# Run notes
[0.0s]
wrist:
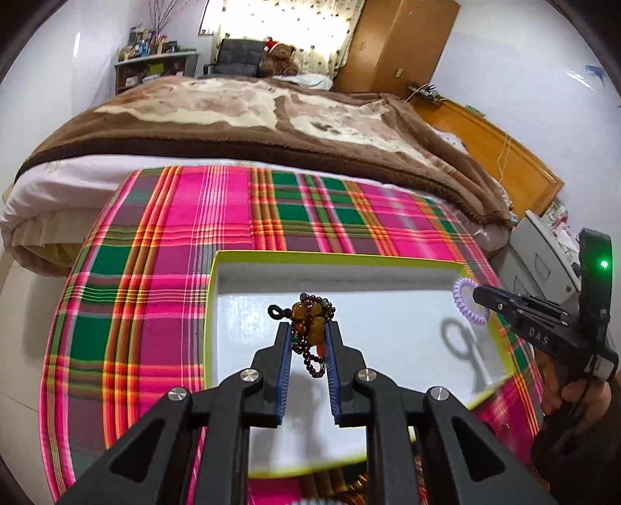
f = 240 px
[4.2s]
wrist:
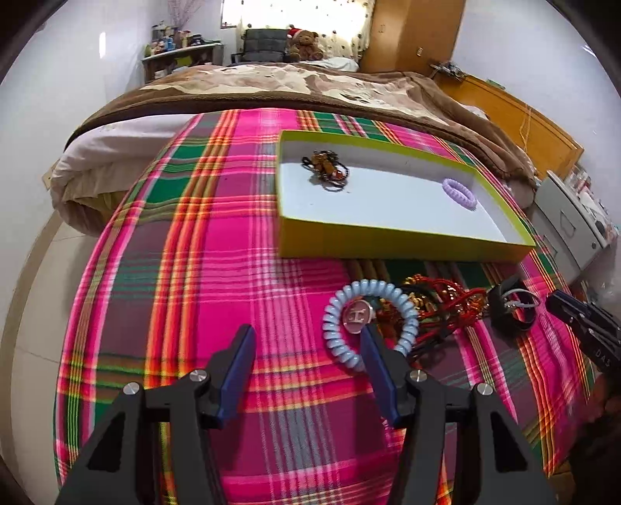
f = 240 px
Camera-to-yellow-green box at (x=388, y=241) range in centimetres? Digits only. 15.2
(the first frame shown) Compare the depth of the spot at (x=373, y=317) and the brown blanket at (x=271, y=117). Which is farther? brown blanket at (x=271, y=117)
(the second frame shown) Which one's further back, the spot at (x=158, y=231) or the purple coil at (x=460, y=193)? purple coil at (x=460, y=193)
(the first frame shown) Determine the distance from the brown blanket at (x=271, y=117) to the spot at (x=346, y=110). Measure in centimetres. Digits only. 67.4
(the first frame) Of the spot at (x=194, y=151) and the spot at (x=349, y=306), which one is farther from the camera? spot at (x=194, y=151)
